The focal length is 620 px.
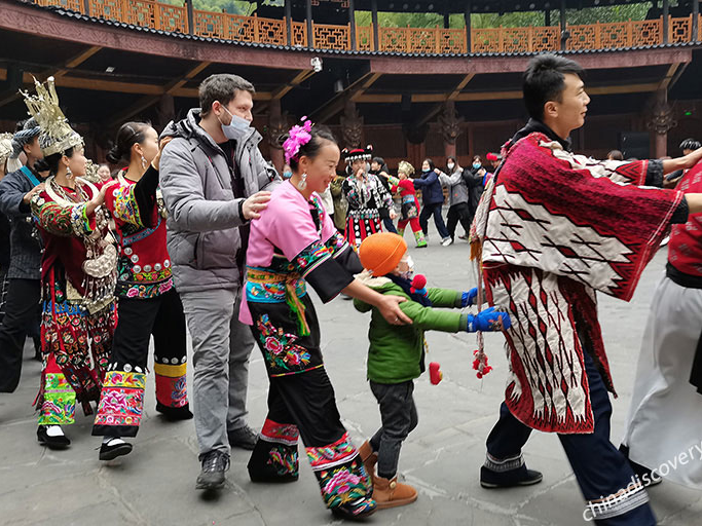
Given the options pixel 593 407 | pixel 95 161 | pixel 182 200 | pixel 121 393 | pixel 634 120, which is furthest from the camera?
pixel 634 120

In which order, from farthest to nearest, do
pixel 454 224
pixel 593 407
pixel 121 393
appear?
pixel 454 224
pixel 121 393
pixel 593 407

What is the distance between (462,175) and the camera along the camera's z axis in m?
11.8

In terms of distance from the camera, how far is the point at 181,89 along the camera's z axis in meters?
15.2

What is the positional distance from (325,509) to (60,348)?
1.75 metres

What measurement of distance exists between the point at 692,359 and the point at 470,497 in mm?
997

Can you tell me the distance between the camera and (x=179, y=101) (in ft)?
53.1

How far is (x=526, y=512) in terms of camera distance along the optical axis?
2.37 meters

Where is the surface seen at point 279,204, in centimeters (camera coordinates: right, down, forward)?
(-27, -22, 234)

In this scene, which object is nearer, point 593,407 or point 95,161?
point 593,407

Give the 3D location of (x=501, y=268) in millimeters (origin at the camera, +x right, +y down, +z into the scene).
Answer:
(529, 20, 2194)

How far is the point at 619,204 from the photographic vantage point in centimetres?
195

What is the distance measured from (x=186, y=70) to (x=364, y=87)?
4948mm

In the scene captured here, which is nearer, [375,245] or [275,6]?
[375,245]

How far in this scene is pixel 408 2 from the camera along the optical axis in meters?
18.3

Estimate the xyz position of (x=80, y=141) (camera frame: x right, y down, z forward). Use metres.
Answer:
(-1.51, -0.68, 3.48)

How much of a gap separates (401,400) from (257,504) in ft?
2.43

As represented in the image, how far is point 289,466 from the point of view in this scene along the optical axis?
8.95ft

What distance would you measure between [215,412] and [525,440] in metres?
1.30

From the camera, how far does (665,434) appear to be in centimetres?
232

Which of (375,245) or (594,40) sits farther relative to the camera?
(594,40)

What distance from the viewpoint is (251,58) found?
14.0 m

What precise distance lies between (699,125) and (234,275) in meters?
22.2
